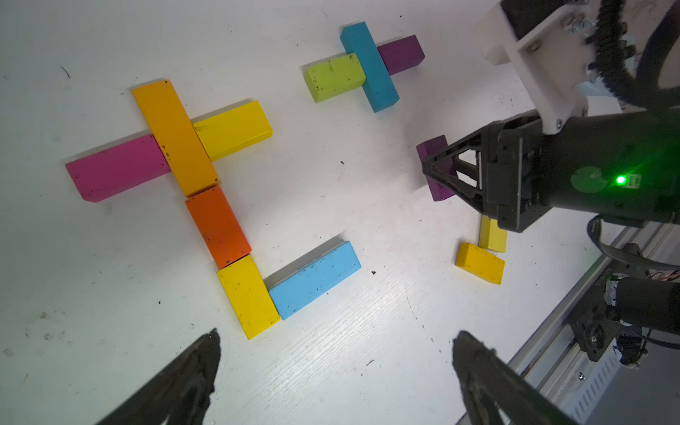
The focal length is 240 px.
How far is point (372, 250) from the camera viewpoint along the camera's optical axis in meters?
0.257

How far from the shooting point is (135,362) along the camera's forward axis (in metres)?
0.186

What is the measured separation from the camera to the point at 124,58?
20.5cm

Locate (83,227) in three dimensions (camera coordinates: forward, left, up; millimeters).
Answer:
(185, 196, -13)

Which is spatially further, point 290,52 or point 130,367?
point 290,52

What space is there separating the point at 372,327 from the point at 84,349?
23.7cm

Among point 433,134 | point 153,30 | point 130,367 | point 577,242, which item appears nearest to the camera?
point 130,367

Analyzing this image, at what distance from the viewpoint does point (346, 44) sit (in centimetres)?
26.6

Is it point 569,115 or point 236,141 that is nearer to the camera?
point 569,115

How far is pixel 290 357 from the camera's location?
221 millimetres

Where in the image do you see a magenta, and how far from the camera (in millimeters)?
(118, 167), 184 millimeters

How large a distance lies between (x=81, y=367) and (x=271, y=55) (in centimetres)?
29.4

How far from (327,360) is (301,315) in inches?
1.93

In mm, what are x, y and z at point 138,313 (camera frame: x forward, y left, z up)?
(190, 158, -77)

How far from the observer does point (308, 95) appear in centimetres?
25.3

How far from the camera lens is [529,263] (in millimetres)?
327

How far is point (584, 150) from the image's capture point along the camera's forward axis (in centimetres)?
14.8

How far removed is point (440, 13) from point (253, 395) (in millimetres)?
468
